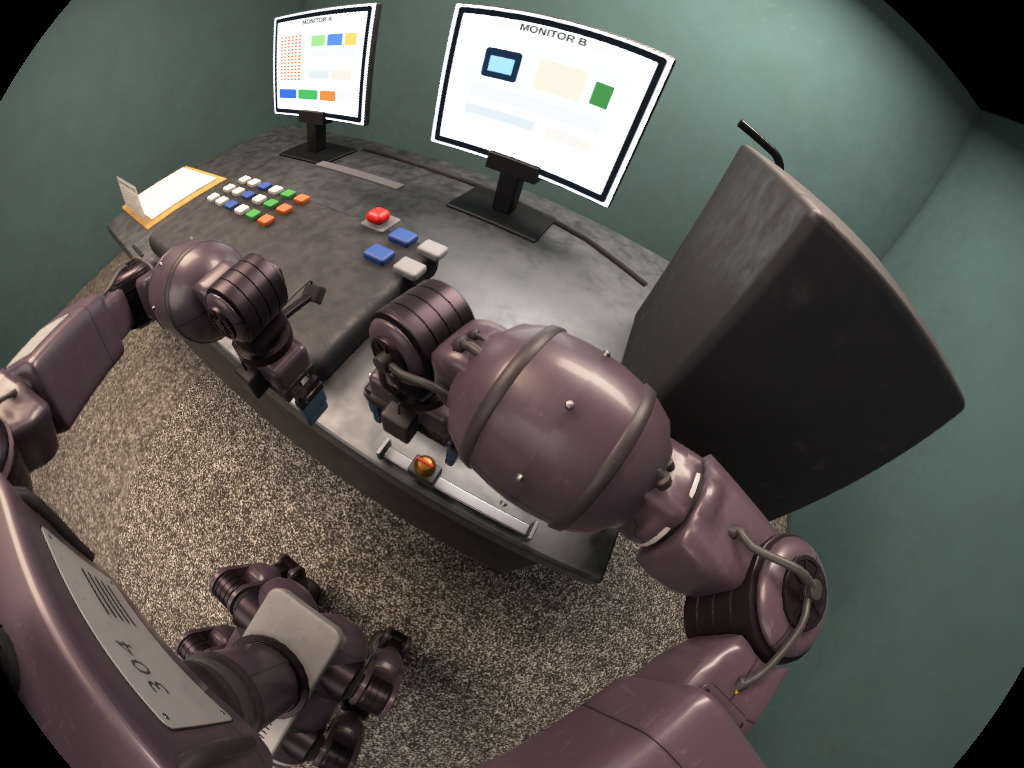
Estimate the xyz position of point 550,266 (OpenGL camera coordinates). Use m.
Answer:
(0.115, 0.351, -1.010)

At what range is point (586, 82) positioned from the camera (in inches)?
27.15

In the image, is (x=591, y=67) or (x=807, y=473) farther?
(x=591, y=67)

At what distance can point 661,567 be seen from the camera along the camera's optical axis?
0.669 feet

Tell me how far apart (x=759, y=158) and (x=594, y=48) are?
57.8 centimetres

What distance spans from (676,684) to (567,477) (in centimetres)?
14.4

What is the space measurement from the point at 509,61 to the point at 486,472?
1093mm

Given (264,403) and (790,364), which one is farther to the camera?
(264,403)

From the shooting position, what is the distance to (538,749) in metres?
0.126

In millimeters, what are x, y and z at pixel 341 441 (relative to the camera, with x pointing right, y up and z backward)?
(-309, -104, -582)

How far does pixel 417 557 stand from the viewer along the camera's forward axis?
116.9 centimetres

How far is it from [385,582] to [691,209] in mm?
2735

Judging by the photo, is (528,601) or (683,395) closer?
(683,395)

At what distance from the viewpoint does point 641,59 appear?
1.909 feet

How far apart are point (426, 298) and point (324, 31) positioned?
150.7cm

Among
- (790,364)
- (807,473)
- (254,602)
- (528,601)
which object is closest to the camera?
(790,364)

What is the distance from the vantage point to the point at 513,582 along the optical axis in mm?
1196

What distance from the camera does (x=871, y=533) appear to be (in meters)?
0.951

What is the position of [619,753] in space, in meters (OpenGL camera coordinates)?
(0.051, -0.174, -0.094)

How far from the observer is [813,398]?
1.113 ft

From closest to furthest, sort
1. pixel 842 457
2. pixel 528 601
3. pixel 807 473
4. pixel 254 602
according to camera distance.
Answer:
pixel 842 457, pixel 807 473, pixel 254 602, pixel 528 601

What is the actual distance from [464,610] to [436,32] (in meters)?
3.500

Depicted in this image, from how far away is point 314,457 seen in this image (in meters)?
1.188
